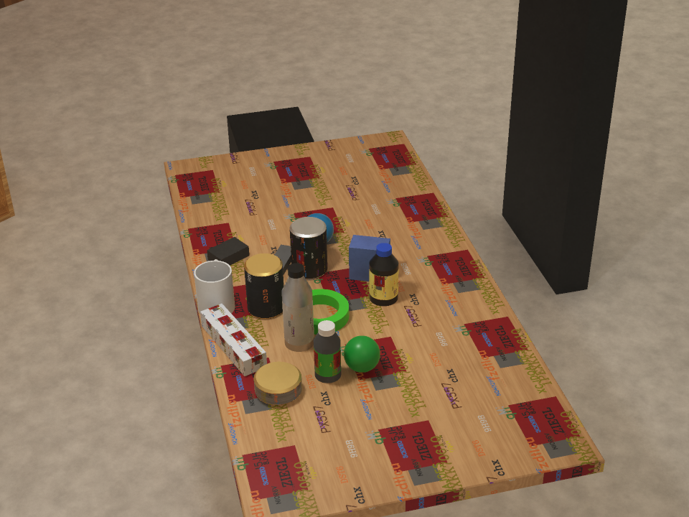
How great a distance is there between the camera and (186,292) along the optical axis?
3.44 metres

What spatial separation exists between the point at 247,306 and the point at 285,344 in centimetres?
12.8

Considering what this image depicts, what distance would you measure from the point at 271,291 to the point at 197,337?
3.935 ft

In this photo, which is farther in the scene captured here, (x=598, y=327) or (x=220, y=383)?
(x=598, y=327)

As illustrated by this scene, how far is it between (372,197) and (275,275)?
48.6 cm

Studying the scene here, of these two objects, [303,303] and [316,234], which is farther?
[316,234]

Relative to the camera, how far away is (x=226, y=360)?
2045mm

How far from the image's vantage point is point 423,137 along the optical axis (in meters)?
4.22

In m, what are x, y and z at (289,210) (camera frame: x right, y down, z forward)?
(-0.123, -0.107, 2.462)

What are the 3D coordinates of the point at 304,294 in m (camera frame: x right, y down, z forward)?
(-0.072, 0.064, 1.994)

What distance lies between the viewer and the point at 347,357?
198.1cm

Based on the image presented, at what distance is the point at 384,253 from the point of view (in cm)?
211.4

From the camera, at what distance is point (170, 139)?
166.96 inches

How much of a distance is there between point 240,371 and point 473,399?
426mm

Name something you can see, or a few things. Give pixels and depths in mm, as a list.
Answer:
- box (229,251): 2288 mm
- bottle (298,310): 2005 mm

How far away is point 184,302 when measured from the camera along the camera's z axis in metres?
3.39

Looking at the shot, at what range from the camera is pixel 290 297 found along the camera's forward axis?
199.3 centimetres

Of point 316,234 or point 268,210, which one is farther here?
point 268,210
